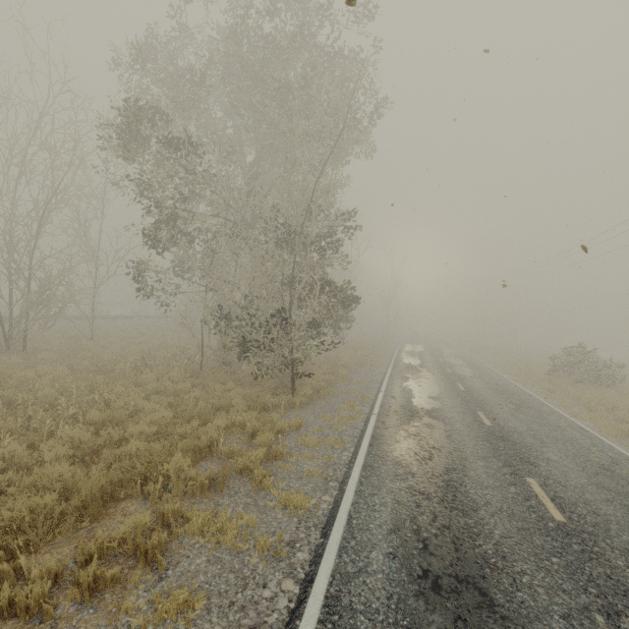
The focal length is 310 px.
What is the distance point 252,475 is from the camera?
6586 mm

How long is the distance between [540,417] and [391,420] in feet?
20.5

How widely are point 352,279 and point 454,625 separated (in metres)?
27.9

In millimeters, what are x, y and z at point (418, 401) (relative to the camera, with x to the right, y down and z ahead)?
(4126, 3461, 12516)

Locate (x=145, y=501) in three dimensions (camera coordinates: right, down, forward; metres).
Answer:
(-2.95, 3.27, 5.50)

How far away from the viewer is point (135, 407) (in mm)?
9555

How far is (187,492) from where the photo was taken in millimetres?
5812

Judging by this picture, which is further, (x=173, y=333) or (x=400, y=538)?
(x=173, y=333)

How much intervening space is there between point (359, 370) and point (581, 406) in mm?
10996

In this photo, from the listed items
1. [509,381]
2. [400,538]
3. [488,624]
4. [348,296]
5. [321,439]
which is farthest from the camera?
[509,381]

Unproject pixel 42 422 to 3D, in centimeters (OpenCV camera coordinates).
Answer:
(-633, 251, 732)

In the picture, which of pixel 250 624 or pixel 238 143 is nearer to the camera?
pixel 250 624

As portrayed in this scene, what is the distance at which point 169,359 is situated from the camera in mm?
16719

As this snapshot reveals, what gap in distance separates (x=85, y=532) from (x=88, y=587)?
139 cm

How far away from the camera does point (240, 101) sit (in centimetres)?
1393

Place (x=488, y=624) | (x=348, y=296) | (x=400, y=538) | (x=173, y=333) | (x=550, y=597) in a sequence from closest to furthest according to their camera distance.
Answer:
(x=488, y=624) → (x=550, y=597) → (x=400, y=538) → (x=348, y=296) → (x=173, y=333)

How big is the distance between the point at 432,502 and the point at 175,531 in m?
4.38

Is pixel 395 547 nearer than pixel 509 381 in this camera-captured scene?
Yes

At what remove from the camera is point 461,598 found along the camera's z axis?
3826 mm

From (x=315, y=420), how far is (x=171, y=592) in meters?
6.66

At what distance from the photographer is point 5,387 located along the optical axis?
9938 mm

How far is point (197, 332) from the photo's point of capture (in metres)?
29.8
